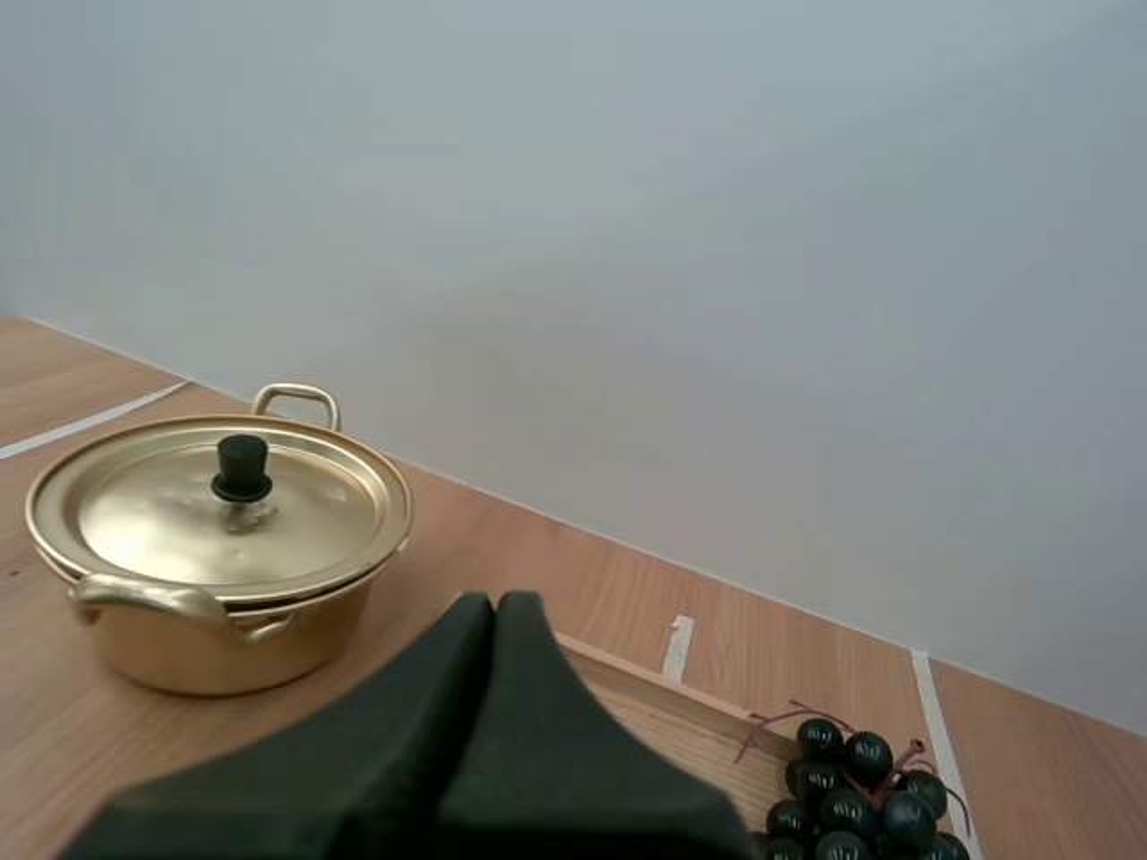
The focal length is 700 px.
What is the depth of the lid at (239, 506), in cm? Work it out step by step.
Actual size ~ 16.6 cm
Edges: (56, 560), (390, 462)
Apparent size = sqrt((390 - 56)**2 + (560 - 462)**2) = 348 px
Depth = focal length * actual size / apparent size = 700 * 16.6 / 348 = 33.4 cm
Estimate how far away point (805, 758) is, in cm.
32.6
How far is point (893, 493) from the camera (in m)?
0.457
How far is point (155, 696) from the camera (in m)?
0.318
